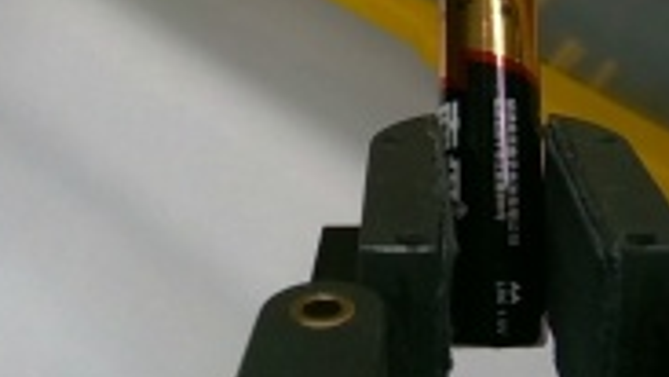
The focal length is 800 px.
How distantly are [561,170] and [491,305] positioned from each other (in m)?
0.020

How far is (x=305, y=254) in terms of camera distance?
258mm

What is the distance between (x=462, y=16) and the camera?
12.2 centimetres

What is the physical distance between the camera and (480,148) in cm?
10.7

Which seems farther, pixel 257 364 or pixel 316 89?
pixel 316 89

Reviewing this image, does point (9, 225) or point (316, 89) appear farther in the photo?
point (316, 89)

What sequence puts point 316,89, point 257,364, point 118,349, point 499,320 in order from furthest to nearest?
point 316,89, point 118,349, point 499,320, point 257,364

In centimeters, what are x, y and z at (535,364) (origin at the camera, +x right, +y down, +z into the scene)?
(6.0, 5.2, 23.4)

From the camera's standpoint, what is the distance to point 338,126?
284 mm

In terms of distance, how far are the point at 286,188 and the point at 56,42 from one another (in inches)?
4.48

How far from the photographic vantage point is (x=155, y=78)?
300mm

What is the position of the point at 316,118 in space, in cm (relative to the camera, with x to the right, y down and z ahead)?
(-0.6, -2.5, 28.6)

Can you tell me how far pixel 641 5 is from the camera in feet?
0.716

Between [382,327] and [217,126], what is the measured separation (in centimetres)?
22.5

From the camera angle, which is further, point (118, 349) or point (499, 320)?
point (118, 349)

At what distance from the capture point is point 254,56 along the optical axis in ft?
0.996

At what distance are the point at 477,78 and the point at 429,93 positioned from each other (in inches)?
7.03

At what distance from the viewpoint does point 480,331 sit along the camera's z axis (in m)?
0.100

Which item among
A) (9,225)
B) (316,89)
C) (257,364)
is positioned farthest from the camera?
(316,89)

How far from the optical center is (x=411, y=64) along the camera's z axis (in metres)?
0.298

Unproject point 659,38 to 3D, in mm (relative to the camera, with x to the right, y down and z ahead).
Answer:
(96, -44, 222)

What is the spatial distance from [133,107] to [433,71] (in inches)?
4.32

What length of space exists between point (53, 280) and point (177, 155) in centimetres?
5.6
